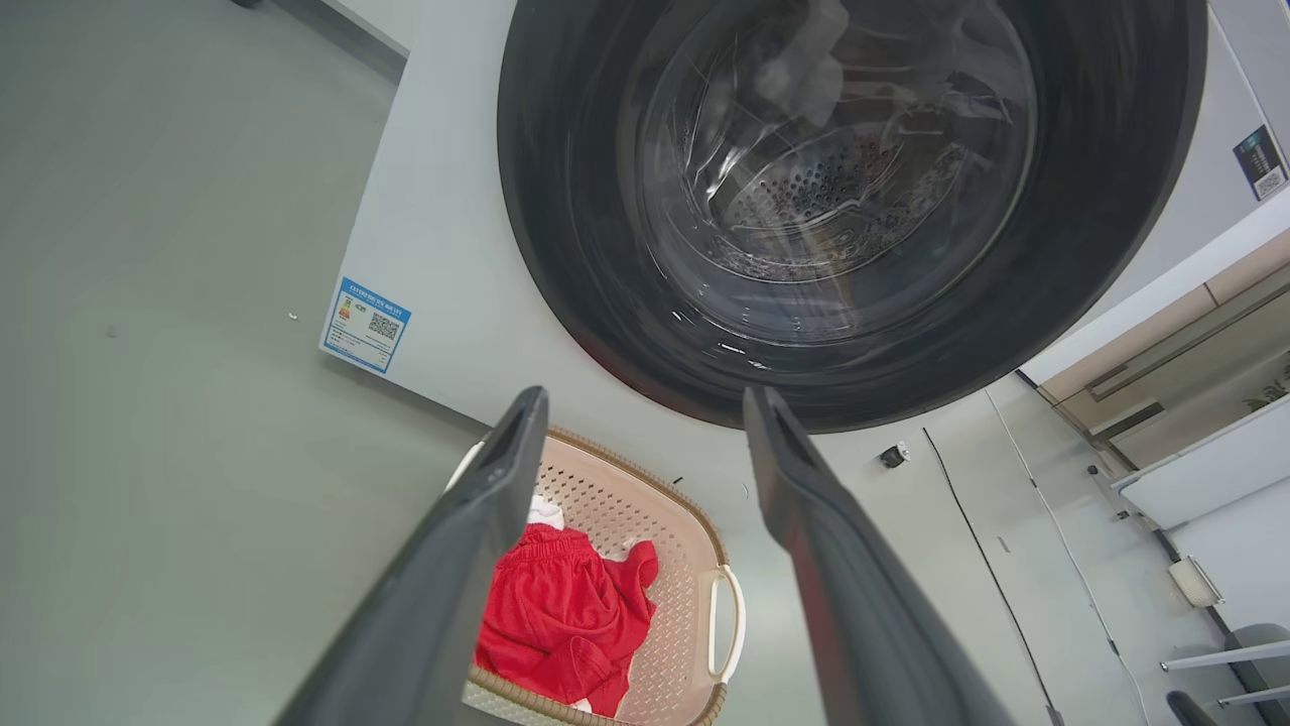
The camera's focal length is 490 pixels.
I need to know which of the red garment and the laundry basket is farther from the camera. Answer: laundry basket
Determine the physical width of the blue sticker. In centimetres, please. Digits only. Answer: 7
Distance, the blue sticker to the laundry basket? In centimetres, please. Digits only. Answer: 43
